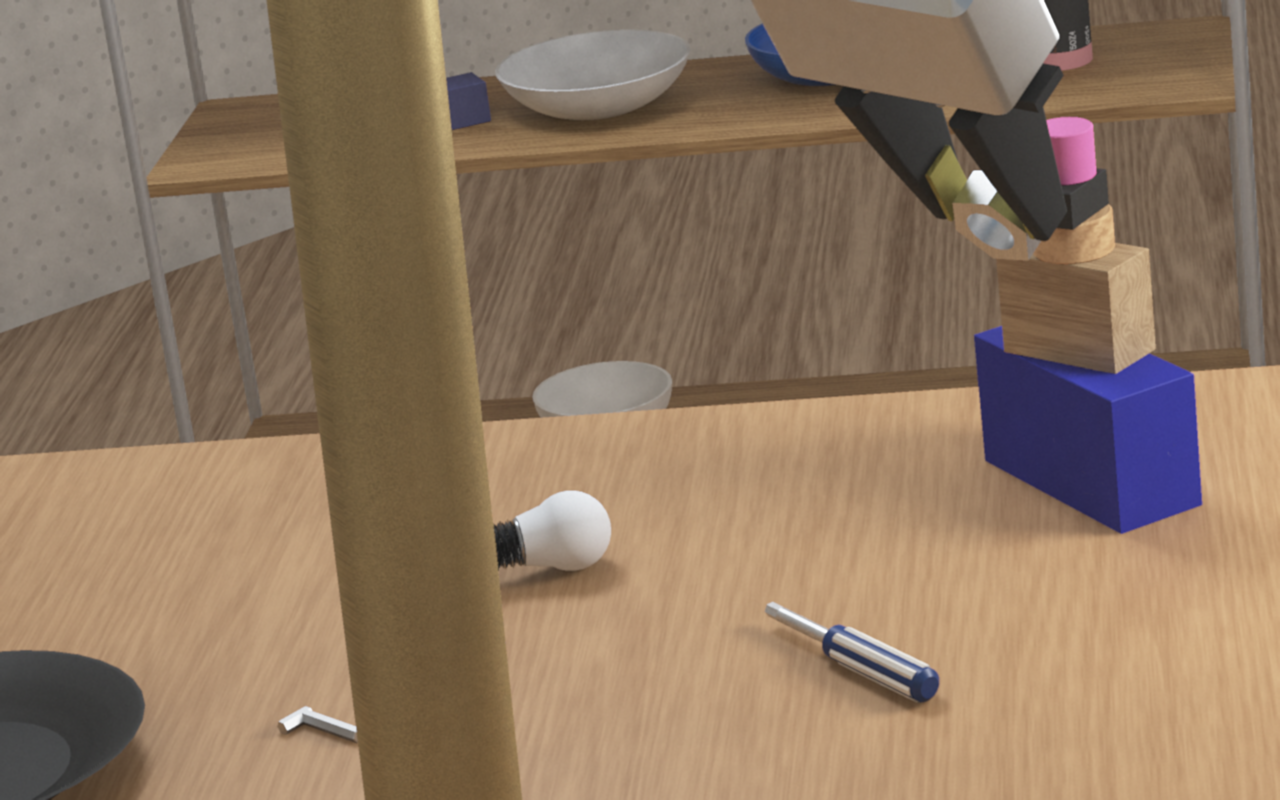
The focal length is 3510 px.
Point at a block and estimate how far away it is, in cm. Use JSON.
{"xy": [1093, 433], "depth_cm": 179.1}
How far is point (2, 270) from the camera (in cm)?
441.4
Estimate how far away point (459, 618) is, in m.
1.131
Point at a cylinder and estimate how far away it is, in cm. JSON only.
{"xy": [1073, 149], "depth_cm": 177.3}
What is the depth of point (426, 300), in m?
1.094
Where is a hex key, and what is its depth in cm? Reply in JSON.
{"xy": [318, 724], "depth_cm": 169.7}
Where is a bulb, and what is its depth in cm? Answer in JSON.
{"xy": [555, 534], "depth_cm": 181.1}
